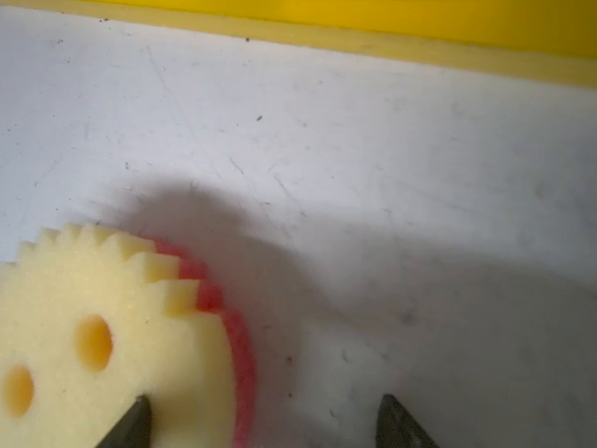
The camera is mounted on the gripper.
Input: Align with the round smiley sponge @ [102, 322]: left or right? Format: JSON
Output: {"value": "left"}
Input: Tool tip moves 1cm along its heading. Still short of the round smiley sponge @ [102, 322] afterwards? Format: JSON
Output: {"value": true}
